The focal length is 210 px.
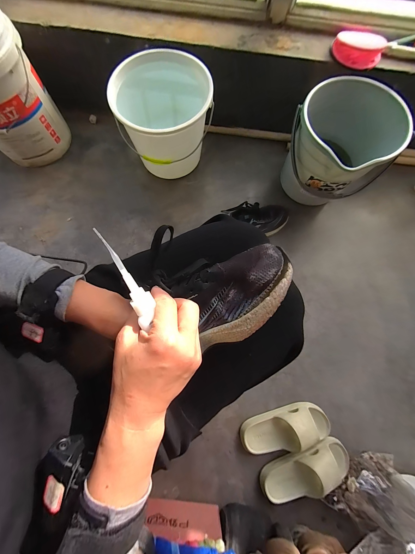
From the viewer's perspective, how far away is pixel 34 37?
612mm

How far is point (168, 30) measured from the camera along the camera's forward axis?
2.056 ft

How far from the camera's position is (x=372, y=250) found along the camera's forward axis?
2.636 feet

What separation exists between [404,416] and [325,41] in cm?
117.2

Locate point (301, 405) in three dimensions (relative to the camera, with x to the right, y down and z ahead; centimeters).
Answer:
(28.0, 37.9, 66.9)

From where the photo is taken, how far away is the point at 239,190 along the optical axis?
0.818 metres

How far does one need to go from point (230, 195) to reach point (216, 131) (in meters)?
0.292

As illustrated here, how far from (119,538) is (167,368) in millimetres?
129

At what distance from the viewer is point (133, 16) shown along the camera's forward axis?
1.998 feet

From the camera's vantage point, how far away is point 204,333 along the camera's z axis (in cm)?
26.4

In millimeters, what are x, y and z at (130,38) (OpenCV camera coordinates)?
(-238, -734, 614)

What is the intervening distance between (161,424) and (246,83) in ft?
3.183

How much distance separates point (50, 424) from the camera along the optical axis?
23.7cm

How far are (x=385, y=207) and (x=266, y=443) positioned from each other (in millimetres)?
925

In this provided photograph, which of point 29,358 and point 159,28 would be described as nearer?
point 29,358

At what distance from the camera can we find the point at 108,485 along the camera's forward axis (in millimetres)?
178

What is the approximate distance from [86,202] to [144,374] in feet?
2.691

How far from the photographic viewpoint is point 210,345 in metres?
0.281

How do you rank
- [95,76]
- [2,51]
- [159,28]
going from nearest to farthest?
[2,51] → [159,28] → [95,76]

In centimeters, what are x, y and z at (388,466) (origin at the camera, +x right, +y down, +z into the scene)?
(49.7, 51.9, 63.4)

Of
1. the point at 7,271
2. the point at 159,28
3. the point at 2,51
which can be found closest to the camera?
the point at 7,271

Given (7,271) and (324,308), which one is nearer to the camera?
(7,271)

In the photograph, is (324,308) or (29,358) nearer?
(29,358)
